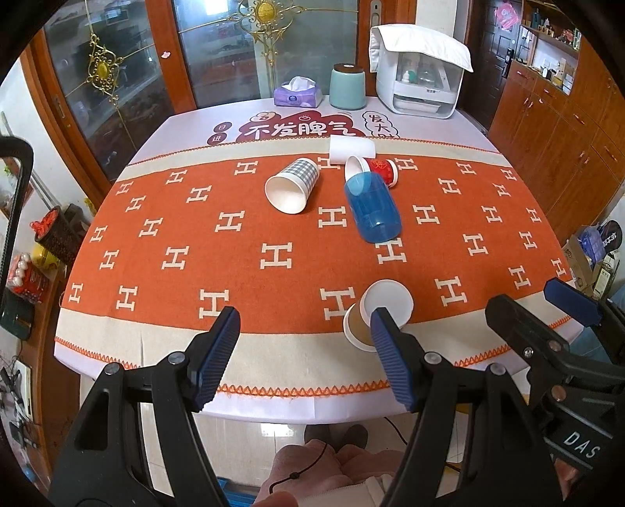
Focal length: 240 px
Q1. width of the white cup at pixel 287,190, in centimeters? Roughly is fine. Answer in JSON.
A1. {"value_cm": 6}

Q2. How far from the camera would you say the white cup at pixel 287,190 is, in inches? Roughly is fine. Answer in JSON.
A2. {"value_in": 15}

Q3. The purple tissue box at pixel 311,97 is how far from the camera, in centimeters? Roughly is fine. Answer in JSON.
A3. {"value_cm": 65}

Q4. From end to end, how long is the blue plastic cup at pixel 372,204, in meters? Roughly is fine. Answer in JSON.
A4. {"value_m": 0.12}

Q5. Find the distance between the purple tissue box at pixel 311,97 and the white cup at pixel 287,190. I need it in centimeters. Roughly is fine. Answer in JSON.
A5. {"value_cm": 46}

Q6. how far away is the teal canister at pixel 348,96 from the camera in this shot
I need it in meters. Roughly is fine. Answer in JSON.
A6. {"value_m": 0.63}

